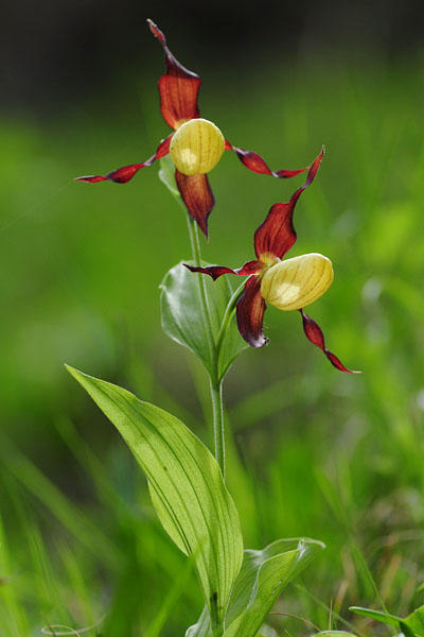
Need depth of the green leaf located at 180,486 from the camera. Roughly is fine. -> ~16 inches.
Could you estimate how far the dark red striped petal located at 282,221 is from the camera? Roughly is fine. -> ~16 inches.
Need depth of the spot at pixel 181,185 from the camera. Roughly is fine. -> ~16 inches.
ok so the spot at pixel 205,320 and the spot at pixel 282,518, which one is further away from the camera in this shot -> The spot at pixel 282,518.
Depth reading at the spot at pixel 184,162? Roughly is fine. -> ~16 inches.
